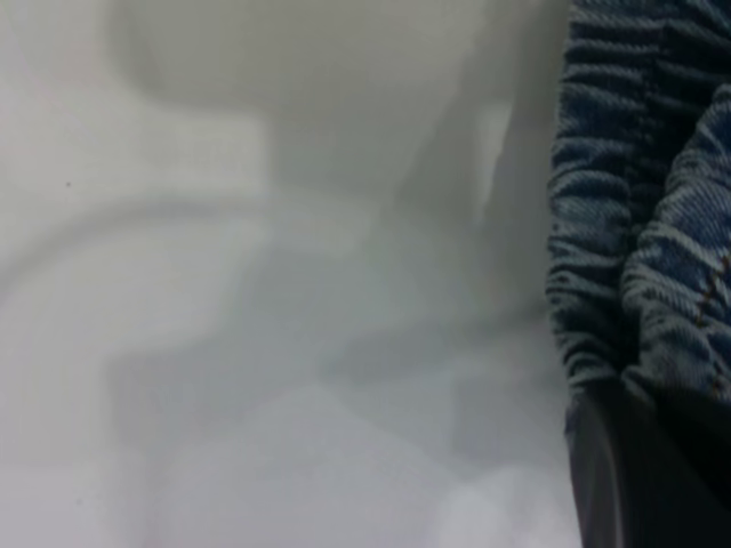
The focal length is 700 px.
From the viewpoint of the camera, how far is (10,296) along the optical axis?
15.0 centimetres

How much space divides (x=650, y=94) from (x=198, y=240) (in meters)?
0.10

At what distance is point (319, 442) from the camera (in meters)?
0.16

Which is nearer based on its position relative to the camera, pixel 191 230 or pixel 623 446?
pixel 623 446

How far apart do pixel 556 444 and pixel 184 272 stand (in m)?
0.10

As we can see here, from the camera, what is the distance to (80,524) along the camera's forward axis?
0.16 m

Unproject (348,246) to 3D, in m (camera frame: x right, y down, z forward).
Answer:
(-0.006, -0.008, 0.160)

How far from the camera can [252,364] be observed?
16.0 centimetres

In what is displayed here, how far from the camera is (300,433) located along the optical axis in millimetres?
164

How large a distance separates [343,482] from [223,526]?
2.9 centimetres

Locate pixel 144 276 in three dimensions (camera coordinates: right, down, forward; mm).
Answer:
(-50, -1, 155)

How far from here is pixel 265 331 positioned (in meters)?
0.16

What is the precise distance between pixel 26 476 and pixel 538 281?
4.87 inches

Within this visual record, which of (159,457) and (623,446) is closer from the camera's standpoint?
(623,446)

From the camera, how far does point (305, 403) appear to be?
0.16 meters

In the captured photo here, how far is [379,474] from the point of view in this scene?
16.7cm

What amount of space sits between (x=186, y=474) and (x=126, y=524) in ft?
0.06

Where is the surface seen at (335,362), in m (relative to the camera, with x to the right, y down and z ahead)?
(-0.009, 0.019, 0.163)

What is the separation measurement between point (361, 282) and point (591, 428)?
6.8 centimetres

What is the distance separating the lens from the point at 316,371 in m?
0.16
